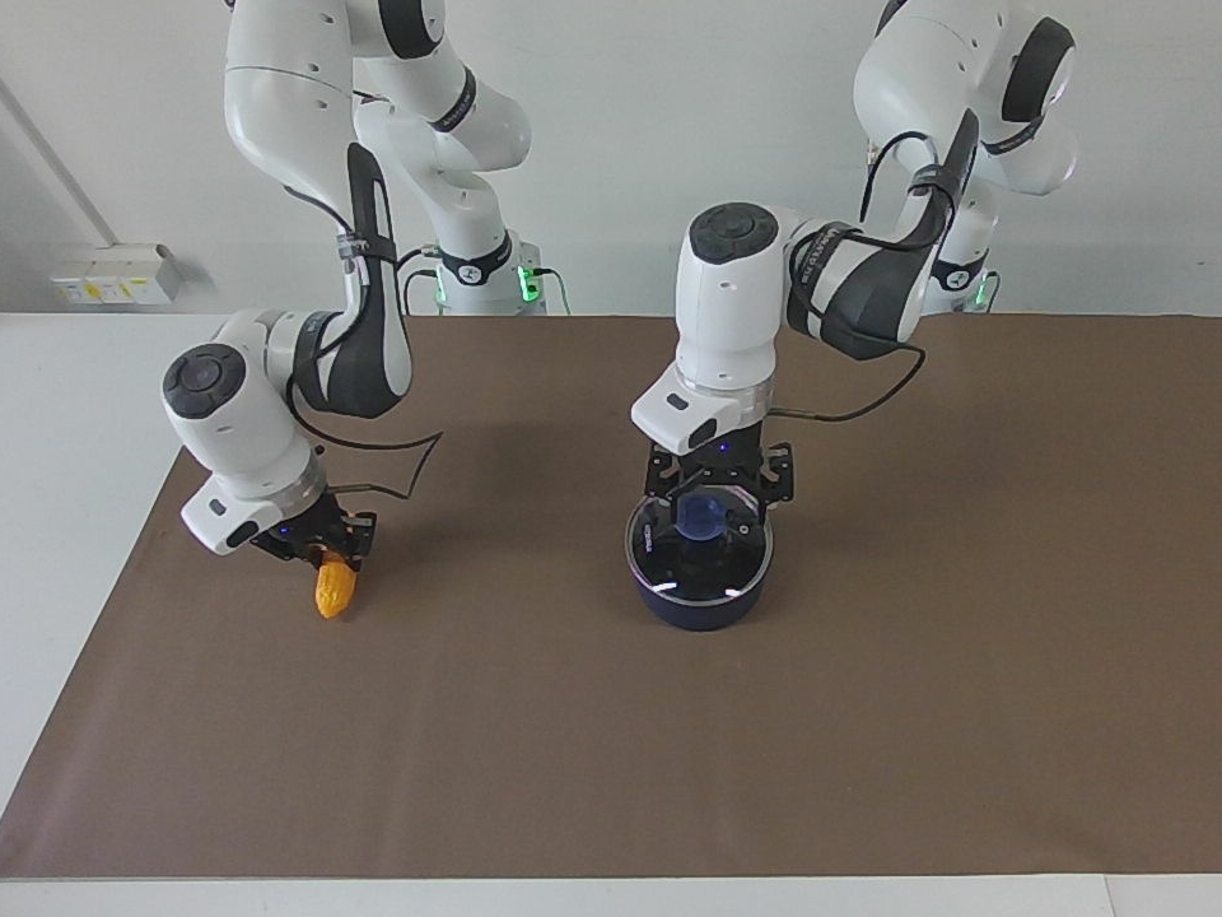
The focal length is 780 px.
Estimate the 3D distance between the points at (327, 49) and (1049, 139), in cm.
90.1
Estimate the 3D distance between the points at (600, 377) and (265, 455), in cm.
53.8
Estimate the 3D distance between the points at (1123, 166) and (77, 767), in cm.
211.7
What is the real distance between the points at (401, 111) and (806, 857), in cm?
108.0
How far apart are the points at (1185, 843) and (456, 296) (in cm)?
126.7
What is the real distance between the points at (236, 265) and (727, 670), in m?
1.731
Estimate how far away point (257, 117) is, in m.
0.705
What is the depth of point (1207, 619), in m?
0.945
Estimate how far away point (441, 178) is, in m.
1.178
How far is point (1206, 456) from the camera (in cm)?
109.1
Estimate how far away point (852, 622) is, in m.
0.941
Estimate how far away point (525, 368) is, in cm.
117.5
